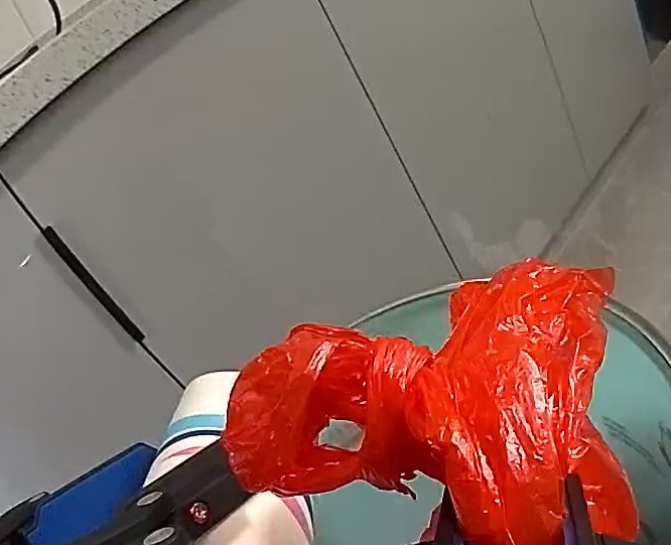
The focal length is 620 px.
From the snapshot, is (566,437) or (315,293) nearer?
(566,437)

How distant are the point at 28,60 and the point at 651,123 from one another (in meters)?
1.32

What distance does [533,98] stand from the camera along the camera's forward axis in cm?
97.3

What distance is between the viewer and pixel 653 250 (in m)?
1.03

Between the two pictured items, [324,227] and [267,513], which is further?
[324,227]

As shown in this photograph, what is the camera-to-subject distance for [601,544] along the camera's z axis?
0.267ft

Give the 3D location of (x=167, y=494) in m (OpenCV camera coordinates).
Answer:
(-0.043, 0.051, 0.141)

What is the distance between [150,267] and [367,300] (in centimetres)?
30.4

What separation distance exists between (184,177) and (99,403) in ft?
0.77

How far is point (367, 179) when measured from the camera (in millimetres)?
771

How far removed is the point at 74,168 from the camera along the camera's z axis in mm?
535

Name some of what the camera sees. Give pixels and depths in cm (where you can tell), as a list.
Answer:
- crumpled red plastic bag [502, 418]: 10.1 cm
- teal trash bin [662, 427]

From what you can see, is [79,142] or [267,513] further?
[79,142]

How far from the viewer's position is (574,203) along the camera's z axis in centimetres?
110.8

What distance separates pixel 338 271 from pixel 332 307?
0.04 meters

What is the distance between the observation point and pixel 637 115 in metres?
1.25

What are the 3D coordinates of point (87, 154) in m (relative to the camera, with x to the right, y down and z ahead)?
(-0.235, -0.111, 0.541)

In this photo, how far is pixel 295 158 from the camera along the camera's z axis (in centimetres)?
69.6
